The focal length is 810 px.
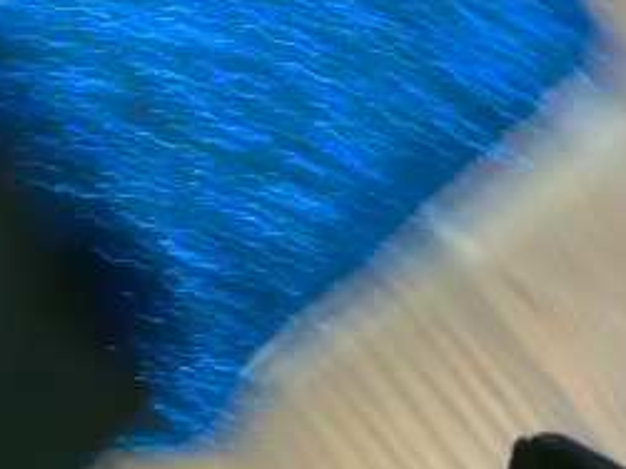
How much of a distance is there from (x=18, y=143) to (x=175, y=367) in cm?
8.2

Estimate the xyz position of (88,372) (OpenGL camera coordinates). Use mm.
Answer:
(-66, -42, -236)

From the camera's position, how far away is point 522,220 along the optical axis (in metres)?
0.310

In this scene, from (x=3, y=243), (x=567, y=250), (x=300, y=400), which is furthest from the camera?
(x=567, y=250)

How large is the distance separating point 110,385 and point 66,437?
0.021 meters

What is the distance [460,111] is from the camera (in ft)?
0.894

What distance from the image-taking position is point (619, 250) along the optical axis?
0.325 m

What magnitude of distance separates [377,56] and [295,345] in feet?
0.331

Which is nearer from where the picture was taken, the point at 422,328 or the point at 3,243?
the point at 3,243

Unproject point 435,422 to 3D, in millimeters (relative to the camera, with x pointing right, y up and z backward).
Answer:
(41, -66, -308)

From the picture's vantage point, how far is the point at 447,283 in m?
0.303

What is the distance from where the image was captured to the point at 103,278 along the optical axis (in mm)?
234

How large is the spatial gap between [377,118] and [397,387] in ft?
0.324

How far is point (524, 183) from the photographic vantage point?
308mm

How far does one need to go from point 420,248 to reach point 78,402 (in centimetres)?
13.0

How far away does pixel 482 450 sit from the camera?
31.5 cm

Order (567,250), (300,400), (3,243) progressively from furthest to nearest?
(567,250), (300,400), (3,243)

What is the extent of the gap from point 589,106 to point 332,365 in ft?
0.426

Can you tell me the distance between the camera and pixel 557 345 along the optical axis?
1.051 feet

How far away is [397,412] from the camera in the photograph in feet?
0.993

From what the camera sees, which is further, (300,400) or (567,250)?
(567,250)

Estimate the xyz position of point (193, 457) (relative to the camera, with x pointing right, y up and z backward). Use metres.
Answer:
(-0.041, -0.076, -0.278)
